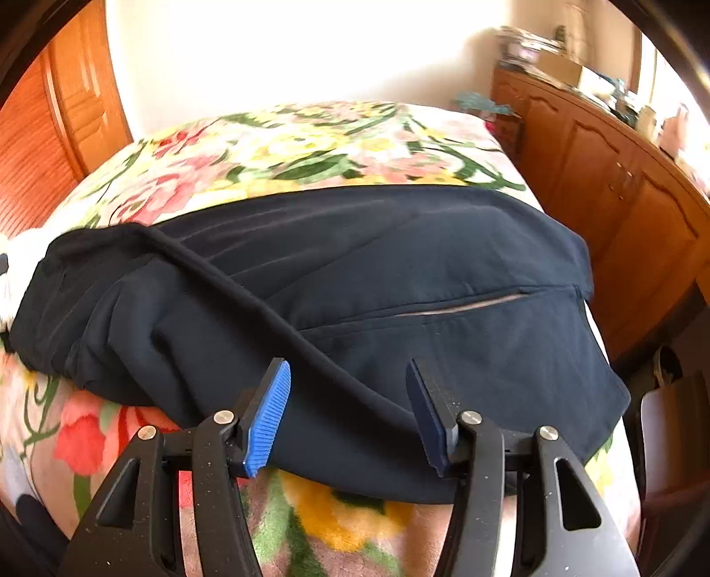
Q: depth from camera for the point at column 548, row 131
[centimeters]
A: Approximately 76.6 cm.
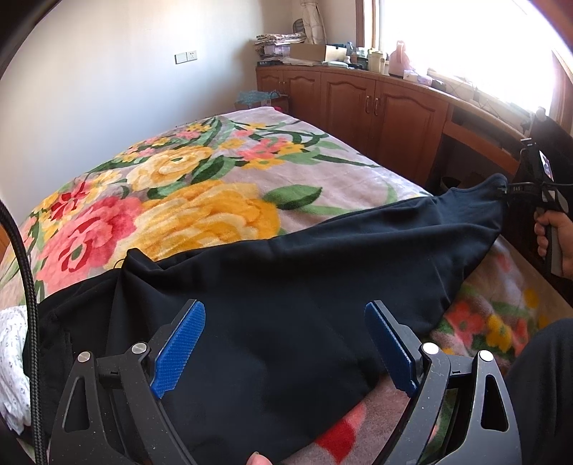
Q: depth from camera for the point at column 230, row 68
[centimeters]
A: Approximately 126.5 cm.
